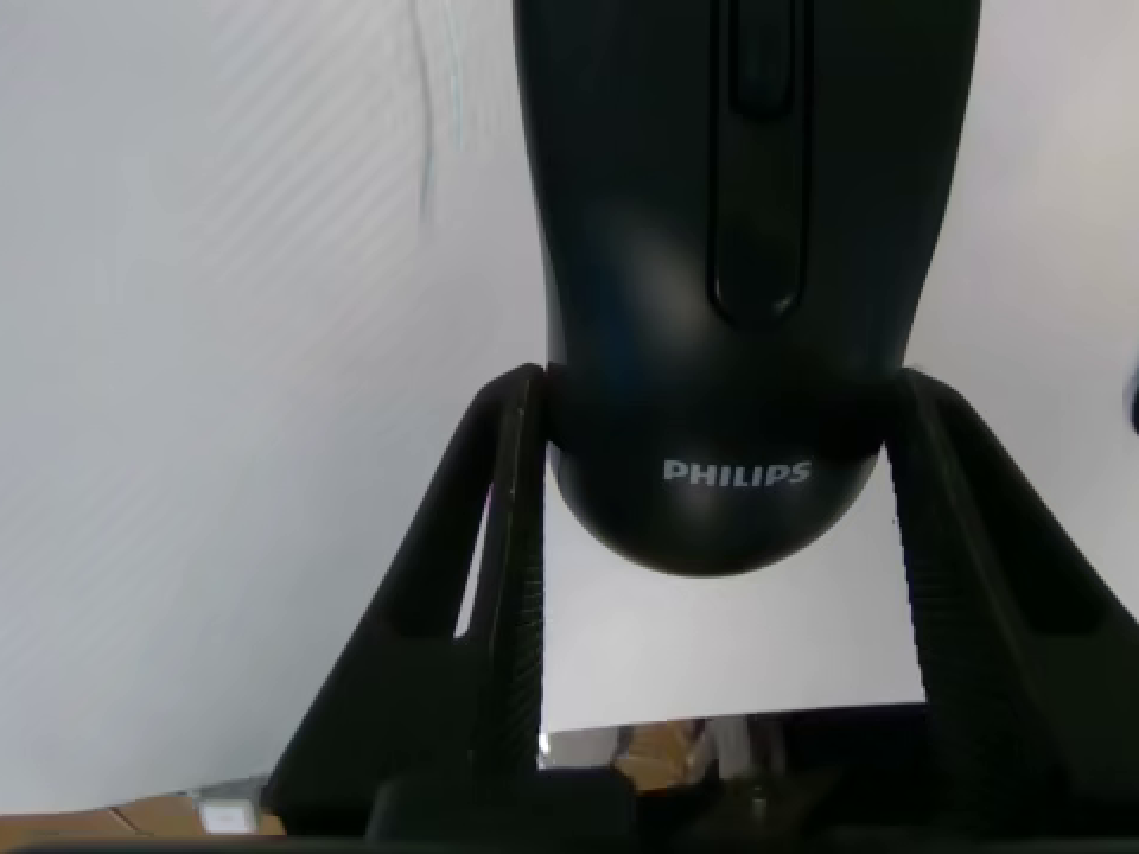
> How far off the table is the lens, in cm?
Approx. 20.1 centimeters
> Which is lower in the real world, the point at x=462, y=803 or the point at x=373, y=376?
The point at x=373, y=376
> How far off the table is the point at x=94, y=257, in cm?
Approx. 0.0 centimeters
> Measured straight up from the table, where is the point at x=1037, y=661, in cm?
Approx. 14.9 centimeters
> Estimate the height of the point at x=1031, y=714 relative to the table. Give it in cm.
Approx. 15.4 centimeters
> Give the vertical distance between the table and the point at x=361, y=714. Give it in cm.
Approx. 14.7 centimeters
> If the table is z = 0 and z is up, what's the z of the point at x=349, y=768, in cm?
Approx. 15.3 centimeters
